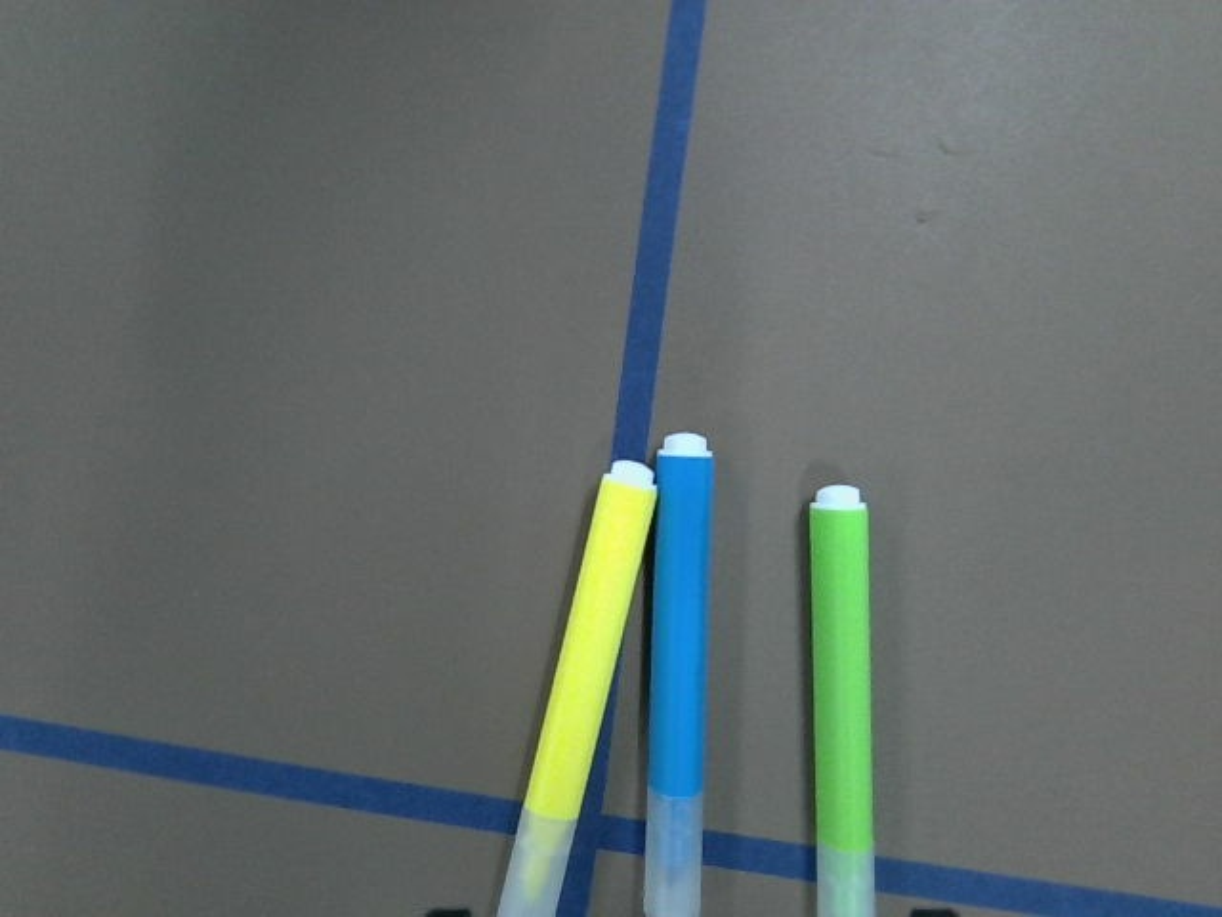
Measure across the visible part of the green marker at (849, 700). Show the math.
Real size ≈ 1.5 cm
Edge pixels: (813, 701), (872, 700)
Size in the image = √((872 − 813)² + (701 − 700)²) = 59 px
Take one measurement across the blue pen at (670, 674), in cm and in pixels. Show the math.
Real size ≈ 1.5 cm
Edge pixels: (649, 674), (706, 676)
Size in the image = √((706 − 649)² + (676 − 674)²) = 57 px
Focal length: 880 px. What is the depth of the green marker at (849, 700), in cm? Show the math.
Depth = focal length × real size / size in the image = 880 × 1.5 / 59 = 22.4 cm
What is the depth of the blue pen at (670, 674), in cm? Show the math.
Depth = focal length × real size / size in the image = 880 × 1.5 / 57 = 23.2 cm
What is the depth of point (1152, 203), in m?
0.240
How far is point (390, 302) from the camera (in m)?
0.243
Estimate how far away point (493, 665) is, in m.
0.242
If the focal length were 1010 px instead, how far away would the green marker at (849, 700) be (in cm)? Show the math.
Depth = focal length × real size / size in the image = 1010 × 1.5 / 59 = 25.7 cm
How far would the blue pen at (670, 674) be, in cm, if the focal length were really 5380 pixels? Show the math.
Depth = focal length × real size / size in the image = 5380 × 1.5 / 57 = 141.6 cm
